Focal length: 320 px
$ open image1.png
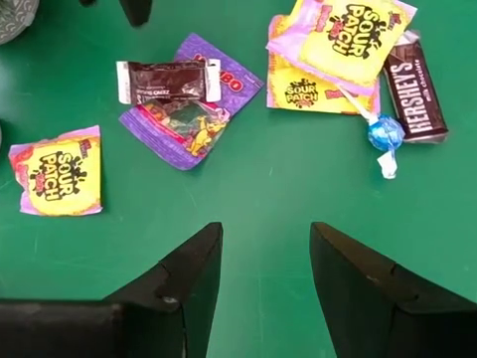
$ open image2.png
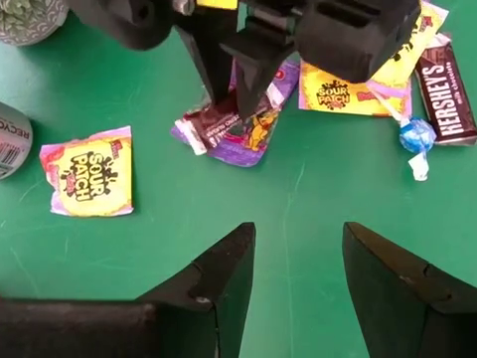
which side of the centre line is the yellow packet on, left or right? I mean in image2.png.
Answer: left
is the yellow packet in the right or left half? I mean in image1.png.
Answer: left
